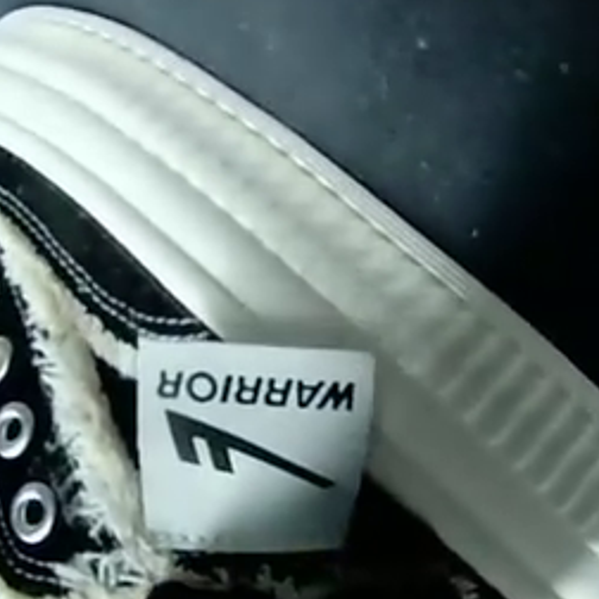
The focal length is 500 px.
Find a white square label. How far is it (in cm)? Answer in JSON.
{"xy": [250, 431], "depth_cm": 7.8}
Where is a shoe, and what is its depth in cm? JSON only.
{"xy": [117, 198], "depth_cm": 8.4}
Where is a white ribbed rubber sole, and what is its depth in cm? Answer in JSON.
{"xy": [497, 443], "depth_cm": 7.4}
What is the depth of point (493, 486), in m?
0.074
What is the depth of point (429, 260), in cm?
7.8
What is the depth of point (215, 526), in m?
0.080
